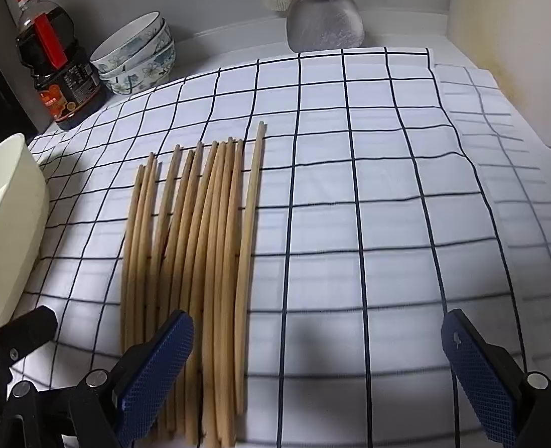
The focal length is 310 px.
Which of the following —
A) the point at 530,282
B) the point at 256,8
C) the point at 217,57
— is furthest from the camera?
the point at 217,57

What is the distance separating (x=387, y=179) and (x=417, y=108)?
104 mm

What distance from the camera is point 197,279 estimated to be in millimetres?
196

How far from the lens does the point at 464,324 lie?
0.08m

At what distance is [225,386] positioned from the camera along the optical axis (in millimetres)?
152

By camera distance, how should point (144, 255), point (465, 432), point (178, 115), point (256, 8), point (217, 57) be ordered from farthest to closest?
point (217, 57), point (256, 8), point (178, 115), point (144, 255), point (465, 432)

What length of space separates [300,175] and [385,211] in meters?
0.07

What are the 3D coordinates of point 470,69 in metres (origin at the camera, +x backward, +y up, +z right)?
(-0.262, 0.178, 0.211)

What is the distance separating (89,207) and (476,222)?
0.34m

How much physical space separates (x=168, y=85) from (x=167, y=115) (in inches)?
2.11

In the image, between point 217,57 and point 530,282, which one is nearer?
point 530,282

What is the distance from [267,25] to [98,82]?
0.936 feet

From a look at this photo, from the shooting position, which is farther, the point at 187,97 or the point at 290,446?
the point at 187,97

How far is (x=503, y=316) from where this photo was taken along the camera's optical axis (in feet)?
0.45

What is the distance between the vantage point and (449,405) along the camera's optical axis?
121 mm

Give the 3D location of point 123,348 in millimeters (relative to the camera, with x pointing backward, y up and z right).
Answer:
(-180, -82, -106)

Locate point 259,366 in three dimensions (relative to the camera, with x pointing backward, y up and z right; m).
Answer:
(-0.159, -0.079, -0.011)

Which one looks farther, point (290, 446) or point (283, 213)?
point (283, 213)

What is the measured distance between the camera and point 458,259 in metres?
0.17

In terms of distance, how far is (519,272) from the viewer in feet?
0.49

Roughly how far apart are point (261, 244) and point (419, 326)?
11.2 cm

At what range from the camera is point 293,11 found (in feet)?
0.98

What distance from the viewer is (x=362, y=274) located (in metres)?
0.18
